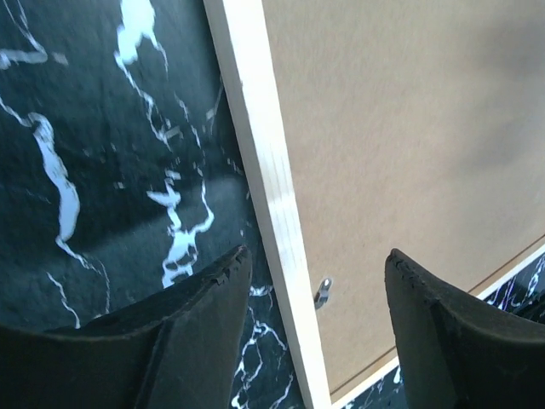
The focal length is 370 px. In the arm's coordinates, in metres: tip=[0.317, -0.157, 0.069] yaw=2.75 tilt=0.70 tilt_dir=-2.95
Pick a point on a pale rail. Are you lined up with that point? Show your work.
Pale rail: at (266, 170)
Where the gripper would land if lowered straight down: (275, 215)
Offset right in the picture: about -0.003 m
Offset up in the picture: about 0.024 m
Picture right, in the arm's axes = (cos(yaw), sin(yaw)) = (cos(2.75), sin(2.75)) = (-0.924, 0.382)
Picture up, in the arm's axes = (-sin(yaw), cos(yaw)) = (-0.382, -0.924)
Move = offset right * picture right + offset up * picture up = -0.003 * (-0.924, 0.382) + 0.024 * (-0.382, -0.924) = (-0.006, -0.023) m
Target = tip + move = (0.317, -0.157) + (-0.006, -0.023) = (0.311, -0.180) m
Distance to move = sqrt((-0.006)^2 + (-0.023)^2) = 0.024 m
Lined up (within 0.02 m)? 0.024 >= 0.02, so no
